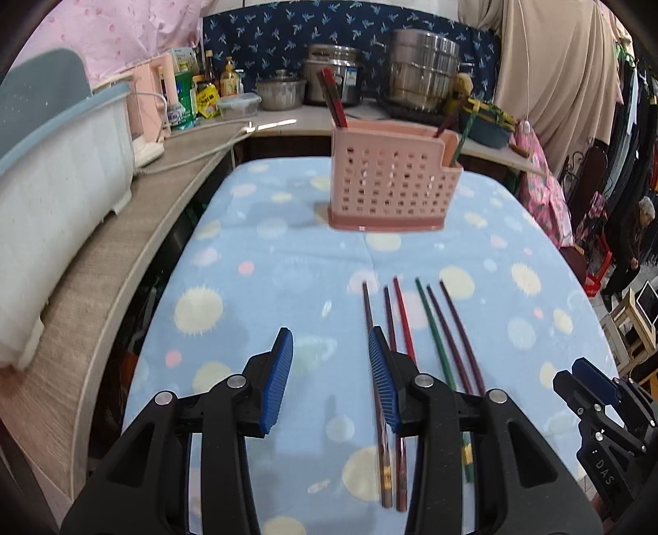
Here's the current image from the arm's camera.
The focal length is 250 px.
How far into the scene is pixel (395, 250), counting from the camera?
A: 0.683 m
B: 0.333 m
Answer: B: 0.333 m
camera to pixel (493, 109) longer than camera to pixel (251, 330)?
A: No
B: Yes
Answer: B: Yes
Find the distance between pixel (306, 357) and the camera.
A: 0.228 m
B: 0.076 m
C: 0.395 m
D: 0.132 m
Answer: A: 0.228 m
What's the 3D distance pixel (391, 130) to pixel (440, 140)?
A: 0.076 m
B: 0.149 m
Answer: A: 0.076 m
